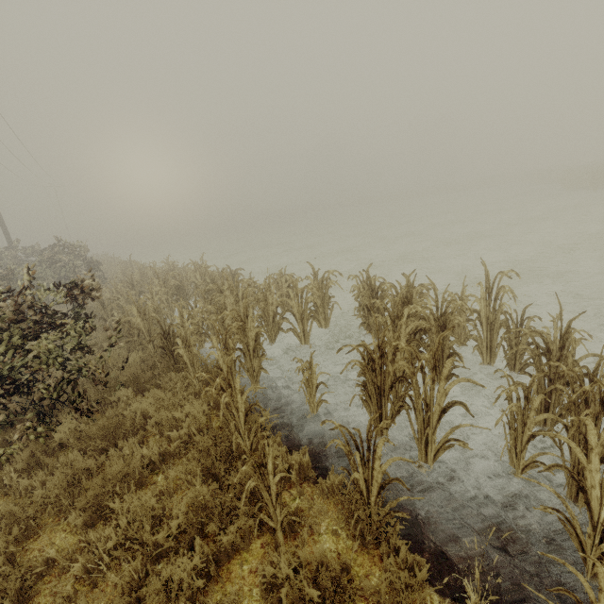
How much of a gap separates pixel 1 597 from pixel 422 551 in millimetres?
4111

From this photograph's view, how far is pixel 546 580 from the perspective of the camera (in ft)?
8.45

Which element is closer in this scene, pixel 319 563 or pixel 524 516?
pixel 319 563

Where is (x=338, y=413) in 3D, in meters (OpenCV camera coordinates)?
(0.61, 1.87, 5.04)

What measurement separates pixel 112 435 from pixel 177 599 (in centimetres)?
289

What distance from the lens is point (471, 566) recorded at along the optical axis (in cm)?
272

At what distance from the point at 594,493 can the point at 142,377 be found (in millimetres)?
6982

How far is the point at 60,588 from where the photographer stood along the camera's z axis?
122 inches

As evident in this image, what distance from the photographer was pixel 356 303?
10.1 m

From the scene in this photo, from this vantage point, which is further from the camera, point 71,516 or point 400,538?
point 71,516

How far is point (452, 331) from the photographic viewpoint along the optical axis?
5133 millimetres

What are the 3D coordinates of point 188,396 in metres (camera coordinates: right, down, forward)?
(-2.03, 1.69, 5.39)

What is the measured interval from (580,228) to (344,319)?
1462cm

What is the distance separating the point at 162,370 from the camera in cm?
712

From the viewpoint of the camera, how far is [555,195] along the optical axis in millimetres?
27203

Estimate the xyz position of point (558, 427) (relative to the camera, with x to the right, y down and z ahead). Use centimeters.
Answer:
(353, 172, 416)

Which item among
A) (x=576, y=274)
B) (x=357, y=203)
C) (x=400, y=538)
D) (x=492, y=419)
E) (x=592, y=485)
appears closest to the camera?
(x=592, y=485)

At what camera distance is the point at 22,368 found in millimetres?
5344

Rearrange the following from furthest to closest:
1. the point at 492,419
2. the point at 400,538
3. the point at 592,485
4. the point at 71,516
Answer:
1. the point at 492,419
2. the point at 71,516
3. the point at 400,538
4. the point at 592,485
